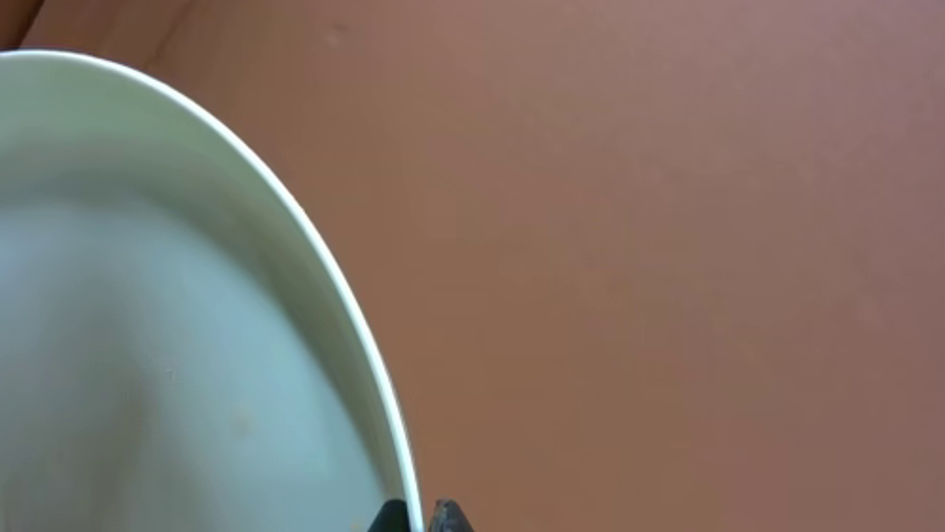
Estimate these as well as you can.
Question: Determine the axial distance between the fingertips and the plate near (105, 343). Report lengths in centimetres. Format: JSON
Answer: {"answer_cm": 4.5}

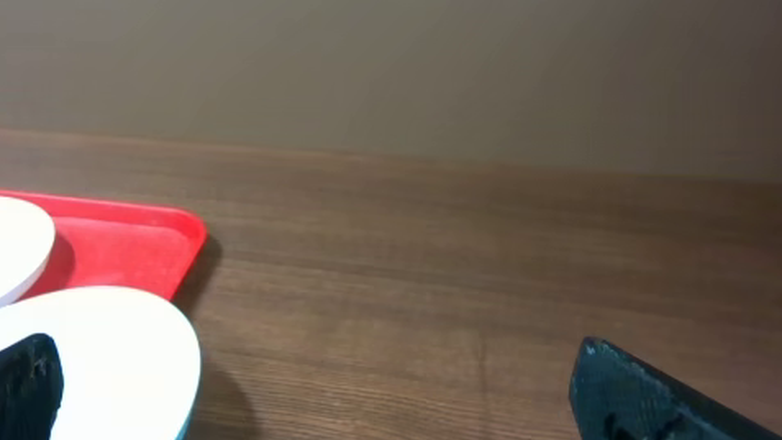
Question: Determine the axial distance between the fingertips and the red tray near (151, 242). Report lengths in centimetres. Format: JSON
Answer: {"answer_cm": 30.6}

